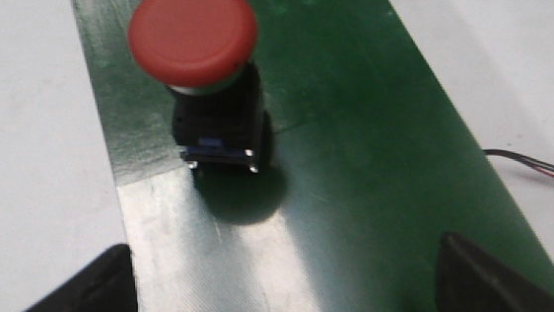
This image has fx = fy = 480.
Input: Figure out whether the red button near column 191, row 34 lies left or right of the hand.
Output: left
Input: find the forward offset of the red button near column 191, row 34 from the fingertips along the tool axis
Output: The red button near column 191, row 34 is 1.4 in ahead.
